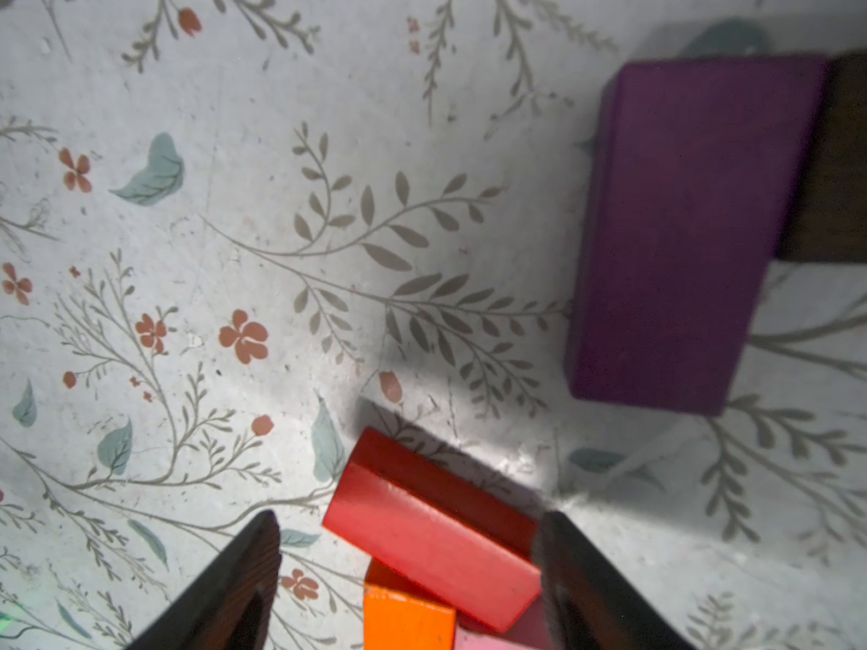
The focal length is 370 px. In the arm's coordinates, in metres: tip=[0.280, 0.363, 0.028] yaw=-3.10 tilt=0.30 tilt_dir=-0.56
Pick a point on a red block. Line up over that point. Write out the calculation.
Red block: pixel (433, 545)
Going straight down, the gripper lands at: (420, 519)
Error right in the picture ≈ 0.004 m
Error up in the picture ≈ -0.008 m
Picture right, in the arm's axes = (cos(yaw), sin(yaw)) = (cos(-3.10), sin(-3.10)) = (-0.999, -0.042)
Picture up, in the arm's axes = (-sin(yaw), cos(yaw)) = (0.042, -0.999)
Move = error right · picture right + error up · picture up = 0.004 · (-0.999, -0.042) + (-0.008) · (0.042, -0.999) = (-0.004, 0.008) m
Target = tip + move = (0.280, 0.363) + (-0.004, 0.008) = (0.276, 0.371) m
Distance to move = √((-0.004)² + 0.008²) = 0.009 m
Lined up already (within 0.02 m)? 0.009 < 0.02, so yes
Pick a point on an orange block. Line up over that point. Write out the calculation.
Orange block: pixel (408, 621)
Going straight down, the gripper lands at: (420, 519)
Error right in the picture ≈ -0.004 m
Error up in the picture ≈ -0.039 m
Picture right, in the arm's axes = (cos(yaw), sin(yaw)) = (cos(-3.10), sin(-3.10)) = (-0.999, -0.042)
Picture up, in the arm's axes = (-sin(yaw), cos(yaw)) = (0.042, -0.999)
Move = error right · picture right + error up · picture up = -0.004 · (-0.999, -0.042) + (-0.039) · (0.042, -0.999) = (0.002, 0.039) m
Target = tip + move = (0.280, 0.363) + (0.002, 0.039) = (0.282, 0.402) m
Distance to move = √(0.002² + 0.039²) = 0.039 m
Lined up already (within 0.02 m)? 0.039 ≥ 0.02, so no
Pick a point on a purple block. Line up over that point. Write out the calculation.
Purple block: pixel (688, 227)
Going straight down, the gripper lands at: (420, 519)
Error right in the picture ≈ 0.048 m
Error up in the picture ≈ 0.072 m
Picture right, in the arm's axes = (cos(yaw), sin(yaw)) = (cos(-3.10), sin(-3.10)) = (-0.999, -0.042)
Picture up, in the arm's axes = (-sin(yaw), cos(yaw)) = (0.042, -0.999)
Move = error right · picture right + error up · picture up = 0.048 · (-0.999, -0.042) + 0.072 · (0.042, -0.999) = (-0.045, -0.074) m
Target = tip + move = (0.280, 0.363) + (-0.045, -0.074) = (0.235, 0.289) m
Distance to move = √((-0.045)² + (-0.074)²) = 0.087 m
Lined up already (within 0.02 m)? 0.087 ≥ 0.02, so no
